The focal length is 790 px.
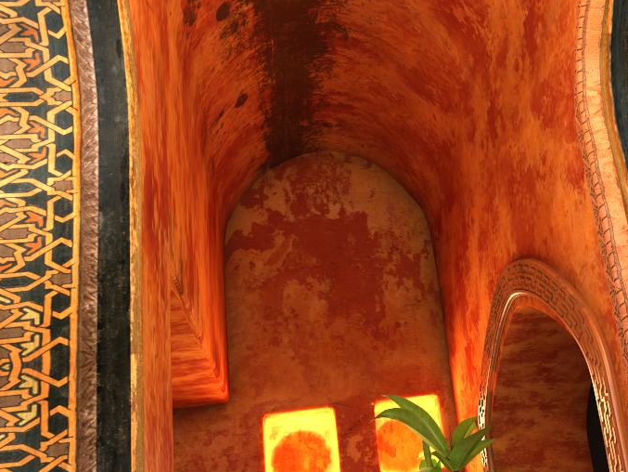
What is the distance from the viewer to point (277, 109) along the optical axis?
740cm

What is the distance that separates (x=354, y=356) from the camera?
762 cm

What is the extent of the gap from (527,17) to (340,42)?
236 cm

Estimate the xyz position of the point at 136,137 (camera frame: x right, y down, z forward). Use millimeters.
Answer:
(-708, -396, 3509)

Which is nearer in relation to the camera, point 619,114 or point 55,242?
point 55,242

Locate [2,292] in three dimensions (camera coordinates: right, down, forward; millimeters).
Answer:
(-1120, 215, 3253)

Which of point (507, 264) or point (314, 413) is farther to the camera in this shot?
point (314, 413)

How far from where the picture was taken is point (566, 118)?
4081 millimetres

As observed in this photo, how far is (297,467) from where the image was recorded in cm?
799

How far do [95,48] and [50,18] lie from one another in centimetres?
19

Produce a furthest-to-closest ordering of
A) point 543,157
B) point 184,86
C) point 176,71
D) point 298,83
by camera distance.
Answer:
point 298,83, point 184,86, point 176,71, point 543,157

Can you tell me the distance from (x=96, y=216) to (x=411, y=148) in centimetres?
460

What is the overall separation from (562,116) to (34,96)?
2.49 meters

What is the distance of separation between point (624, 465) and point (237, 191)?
524cm

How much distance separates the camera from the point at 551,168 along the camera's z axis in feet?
14.3

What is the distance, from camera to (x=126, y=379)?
3.13m

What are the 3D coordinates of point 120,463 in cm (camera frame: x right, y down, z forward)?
(-66, 81, 301)

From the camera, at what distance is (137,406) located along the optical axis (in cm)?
309

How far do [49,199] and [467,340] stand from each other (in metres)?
4.18

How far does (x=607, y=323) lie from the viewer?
3.66 meters

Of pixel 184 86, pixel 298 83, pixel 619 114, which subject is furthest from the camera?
pixel 298 83

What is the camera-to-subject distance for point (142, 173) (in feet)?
11.4

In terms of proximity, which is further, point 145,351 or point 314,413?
point 314,413
